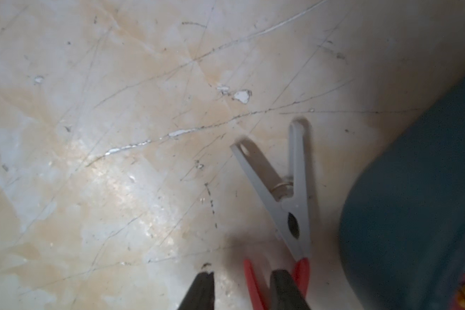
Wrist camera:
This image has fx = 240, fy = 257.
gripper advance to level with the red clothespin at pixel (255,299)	0.6 cm
